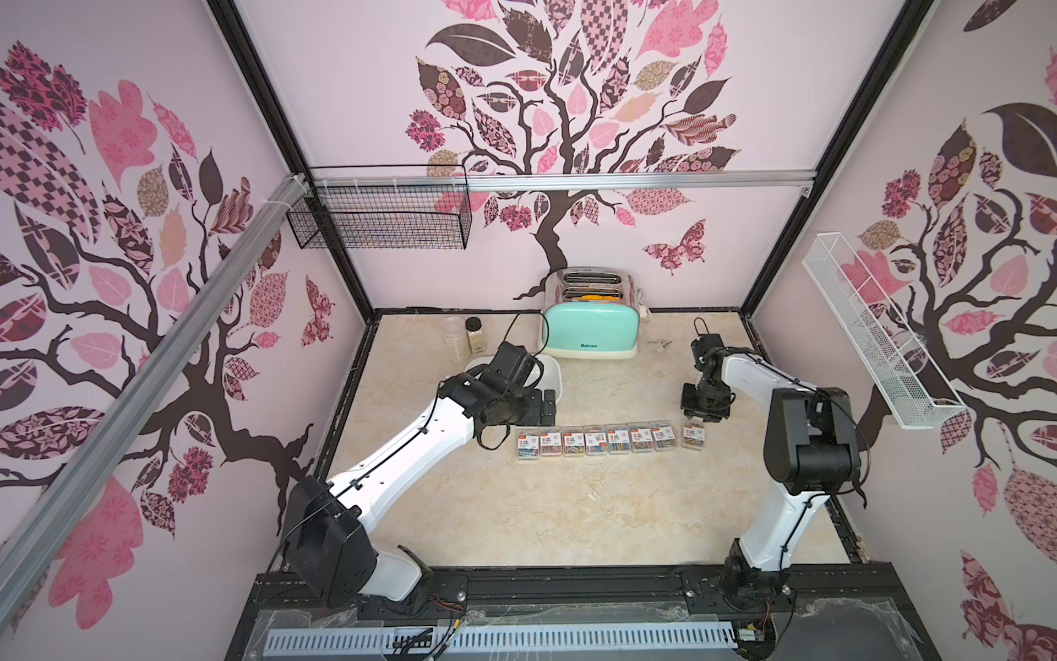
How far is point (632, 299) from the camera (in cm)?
103.7
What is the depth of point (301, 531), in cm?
42.4
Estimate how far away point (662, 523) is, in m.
0.840
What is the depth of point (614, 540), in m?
0.821
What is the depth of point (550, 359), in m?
1.037
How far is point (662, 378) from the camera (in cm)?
108.0
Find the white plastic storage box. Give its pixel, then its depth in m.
(550, 378), 1.064 m
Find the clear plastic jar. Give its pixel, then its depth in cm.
(456, 340), 104.9 cm
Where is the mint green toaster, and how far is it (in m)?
(593, 312), 0.993 m
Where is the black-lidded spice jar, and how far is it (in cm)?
(474, 328), 107.0 cm
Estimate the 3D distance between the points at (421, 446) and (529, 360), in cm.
21.7
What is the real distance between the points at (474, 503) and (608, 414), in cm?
38.4
